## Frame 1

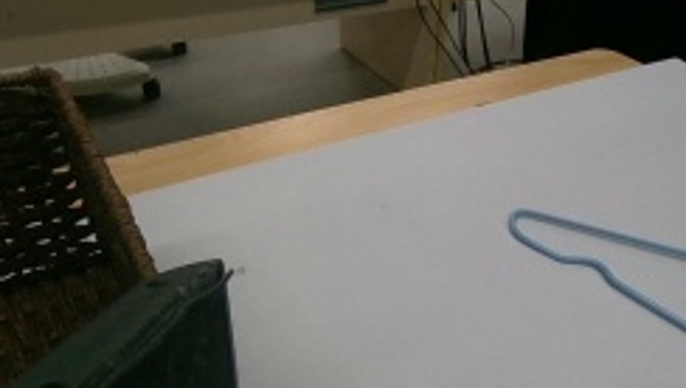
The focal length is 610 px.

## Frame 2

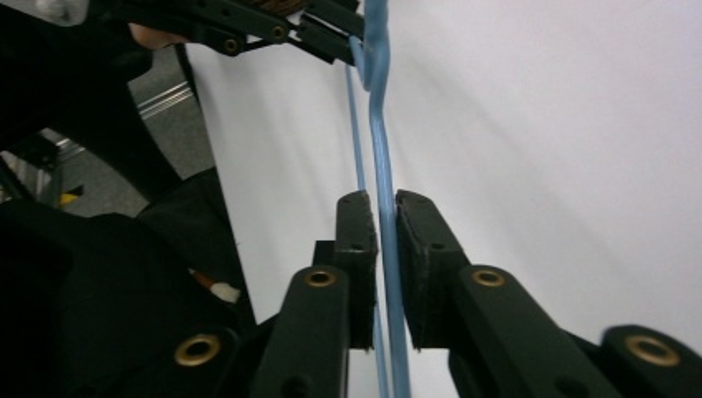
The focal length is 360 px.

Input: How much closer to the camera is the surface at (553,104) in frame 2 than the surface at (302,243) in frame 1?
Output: 0.144 m.
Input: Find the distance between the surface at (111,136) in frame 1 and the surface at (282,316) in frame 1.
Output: 1.502 m.
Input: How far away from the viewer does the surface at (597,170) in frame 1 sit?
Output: 0.469 m.
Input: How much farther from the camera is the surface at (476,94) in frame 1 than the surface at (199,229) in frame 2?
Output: 0.240 m.
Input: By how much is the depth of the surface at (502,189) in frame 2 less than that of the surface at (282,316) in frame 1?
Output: 0.110 m.
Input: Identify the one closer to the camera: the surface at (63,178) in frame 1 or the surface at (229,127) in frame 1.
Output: The surface at (63,178) in frame 1.
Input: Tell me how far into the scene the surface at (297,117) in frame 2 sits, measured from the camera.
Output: 0.307 m.
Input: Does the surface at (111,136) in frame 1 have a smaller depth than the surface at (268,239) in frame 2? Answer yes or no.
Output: No.
